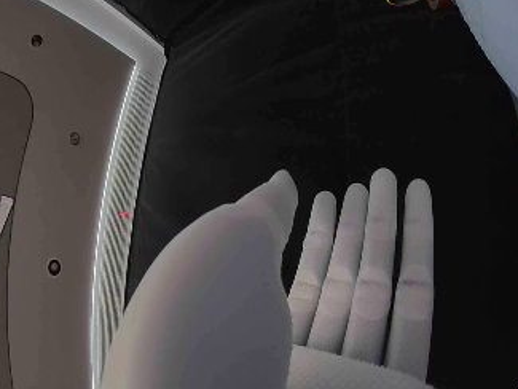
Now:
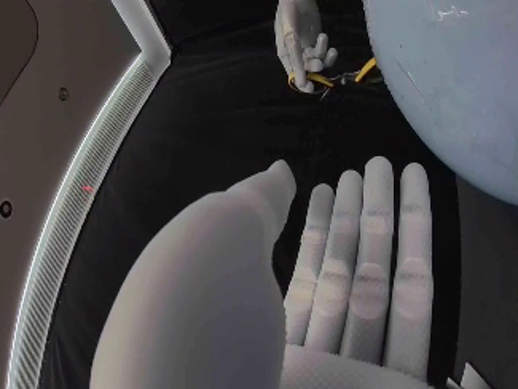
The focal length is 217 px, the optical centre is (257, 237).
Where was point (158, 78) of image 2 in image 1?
[160, 79]
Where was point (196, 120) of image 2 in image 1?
[211, 103]
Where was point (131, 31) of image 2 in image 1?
[118, 47]
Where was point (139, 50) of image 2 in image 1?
[132, 61]
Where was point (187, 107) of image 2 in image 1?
[198, 94]
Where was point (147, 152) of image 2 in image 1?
[171, 154]
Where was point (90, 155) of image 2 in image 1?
[117, 181]
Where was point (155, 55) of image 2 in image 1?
[149, 58]
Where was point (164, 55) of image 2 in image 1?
[159, 54]
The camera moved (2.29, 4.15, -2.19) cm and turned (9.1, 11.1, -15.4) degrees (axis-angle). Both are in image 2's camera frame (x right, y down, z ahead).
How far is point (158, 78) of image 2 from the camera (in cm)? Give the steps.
Match in image 1: (160, 79)
Lens distortion: too large to triangulate
Depth by eye ≈ 131.1 cm
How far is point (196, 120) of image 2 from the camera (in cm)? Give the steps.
Match in image 1: (211, 103)
Lens distortion: too large to triangulate
Depth by eye ≈ 100.6 cm
